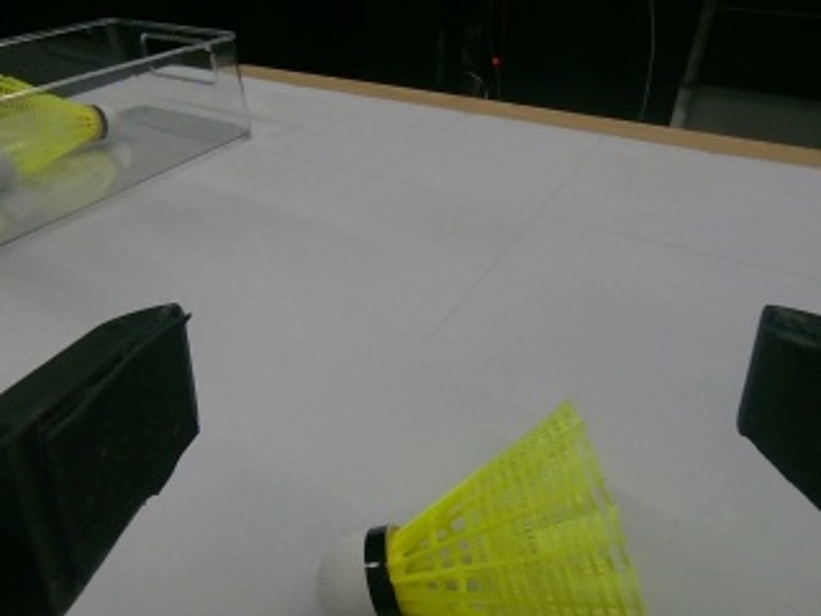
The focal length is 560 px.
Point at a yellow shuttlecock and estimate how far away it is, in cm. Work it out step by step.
Location: (44, 124)
Opposite edges: (30, 174), (55, 96)
Size in pixels = √((55 − 30)² + (174 − 96)²) = 82 px
True size ≈ 4.7 cm
Distance = focal length × true size ÷ size in pixels = 560 × 4.7 ÷ 82 = 32.1 cm
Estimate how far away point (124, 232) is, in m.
0.329
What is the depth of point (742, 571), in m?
0.162
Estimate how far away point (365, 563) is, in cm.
13.9
